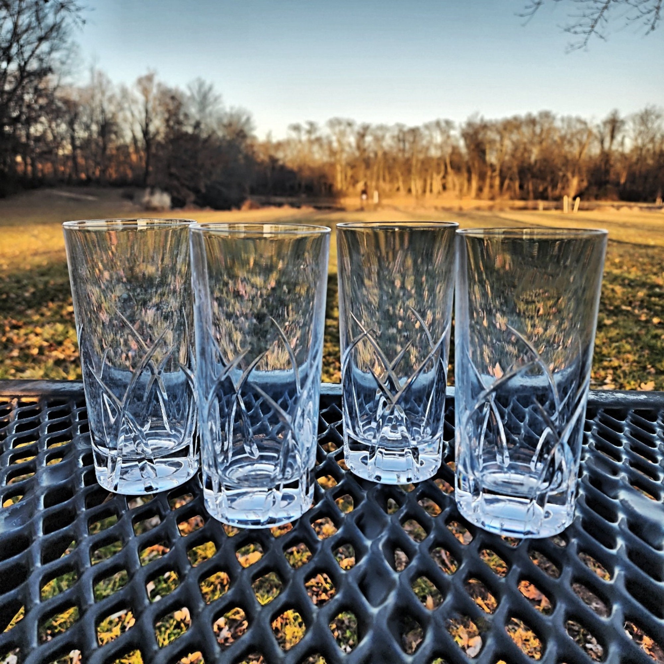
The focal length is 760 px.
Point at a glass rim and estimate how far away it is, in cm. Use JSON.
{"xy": [534, 232], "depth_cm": 36.4}
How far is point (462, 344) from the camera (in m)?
0.381
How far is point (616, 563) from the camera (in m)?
0.354
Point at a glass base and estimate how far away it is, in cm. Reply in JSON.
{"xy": [514, 515], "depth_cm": 37.0}
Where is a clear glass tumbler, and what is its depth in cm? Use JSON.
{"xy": [523, 373], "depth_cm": 37.1}
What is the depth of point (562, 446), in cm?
37.2
